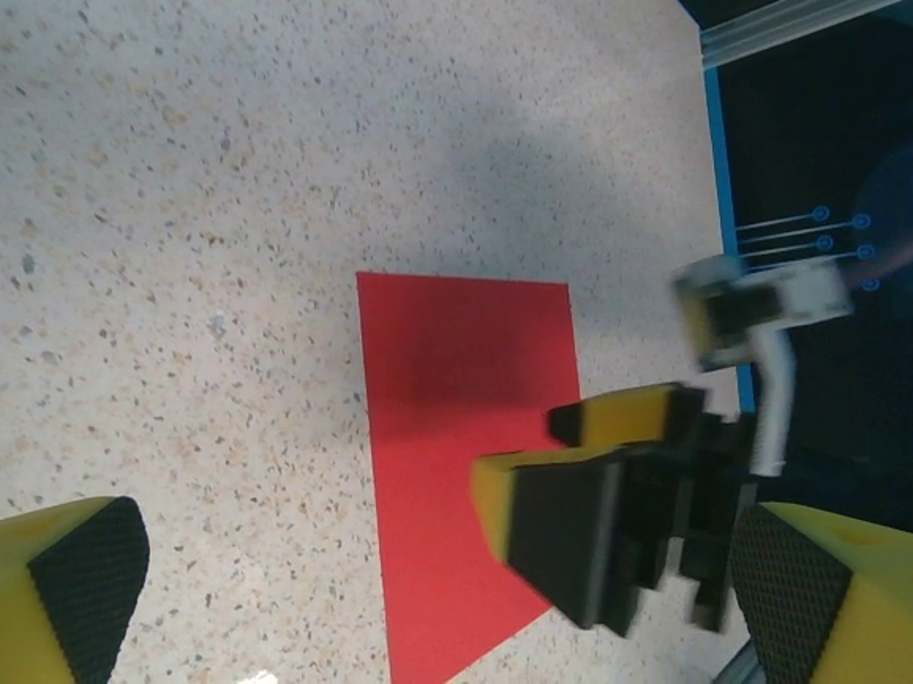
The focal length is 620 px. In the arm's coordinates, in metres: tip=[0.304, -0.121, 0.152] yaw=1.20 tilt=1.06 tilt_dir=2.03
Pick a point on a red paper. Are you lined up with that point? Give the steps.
Red paper: at (468, 356)
Spot straight below the gripper: (78, 486)
Error right in the picture ≈ 0.190 m
Error up in the picture ≈ 0.061 m
Picture right, in the arm's axes = (cos(yaw), sin(yaw)) = (cos(1.20), sin(1.20)) = (0.362, 0.932)
Picture up, in the arm's axes = (-sin(yaw), cos(yaw)) = (-0.932, 0.362)
Move = error right · picture right + error up · picture up = 0.190 · (0.362, 0.932) + 0.061 · (-0.932, 0.362) = (0.012, 0.199) m
New position = tip + move = (0.304, -0.121) + (0.012, 0.199) = (0.316, 0.078) m
Length of the move = √(0.012² + 0.199²) = 0.199 m
Lined up (within 0.02 m)? 0.199 ≥ 0.02, so no
